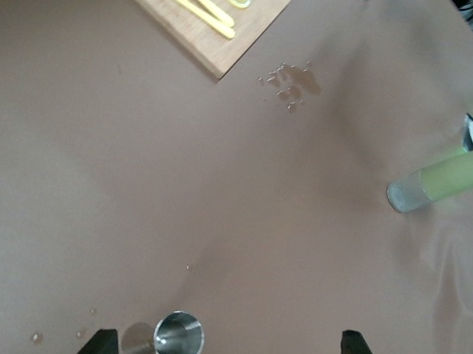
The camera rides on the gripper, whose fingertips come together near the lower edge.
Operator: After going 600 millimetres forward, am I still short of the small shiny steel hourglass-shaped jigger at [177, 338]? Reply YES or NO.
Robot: NO
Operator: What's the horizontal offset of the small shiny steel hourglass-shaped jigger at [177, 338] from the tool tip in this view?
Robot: left by 81 millimetres
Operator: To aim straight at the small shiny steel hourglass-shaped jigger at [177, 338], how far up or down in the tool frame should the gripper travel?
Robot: down by 128 millimetres
